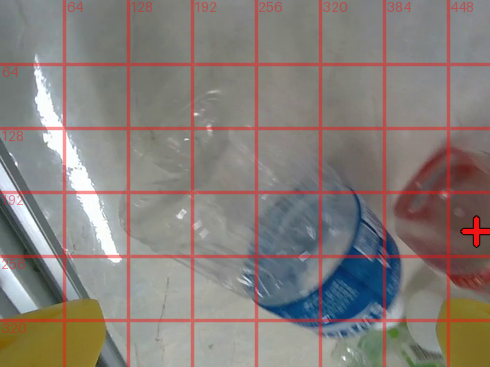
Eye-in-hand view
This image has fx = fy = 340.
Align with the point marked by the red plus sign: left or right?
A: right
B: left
A: right
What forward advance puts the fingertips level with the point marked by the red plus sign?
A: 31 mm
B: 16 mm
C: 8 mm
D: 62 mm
D: 62 mm
